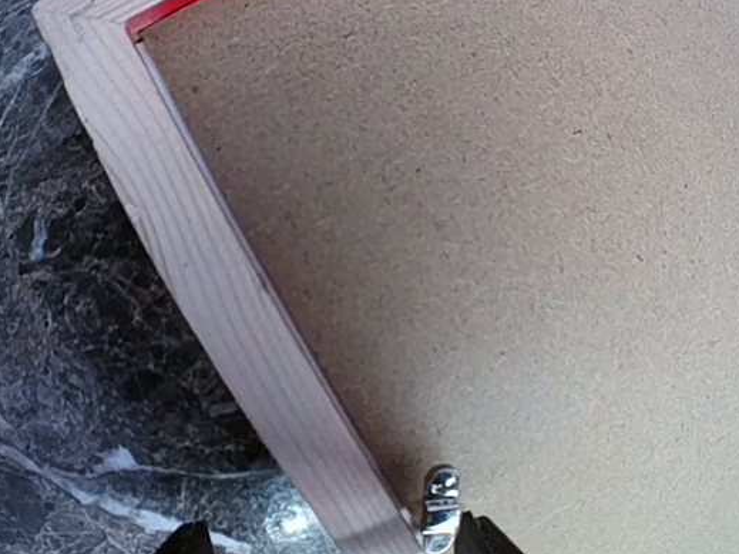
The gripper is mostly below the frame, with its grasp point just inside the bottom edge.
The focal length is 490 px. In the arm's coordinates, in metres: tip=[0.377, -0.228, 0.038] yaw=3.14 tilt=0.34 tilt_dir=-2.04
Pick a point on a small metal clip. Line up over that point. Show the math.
Small metal clip: pixel (442, 513)
Spot straight below the gripper: (330, 530)
Gap right in the picture ~ 0.025 m
Gap up in the picture ~ 0.001 m
Picture right, in the arm's axes = (cos(yaw), sin(yaw)) = (cos(3.14), sin(3.14)) = (-1.000, 0.002)
Picture up, in the arm's axes = (-sin(yaw), cos(yaw)) = (-0.002, -1.000)
Move = gap right * picture right + gap up * picture up = 0.025 * (-1.000, 0.002) + 0.001 * (-0.002, -1.000) = (-0.025, -0.001) m
Target = tip + move = (0.377, -0.228) + (-0.025, -0.001) = (0.352, -0.229) m
Distance to move = sqrt((-0.025)**2 + (-0.001)**2) = 0.025 m
Lined up to begin with (within 0.02 m)? 0.025 >= 0.02, so no
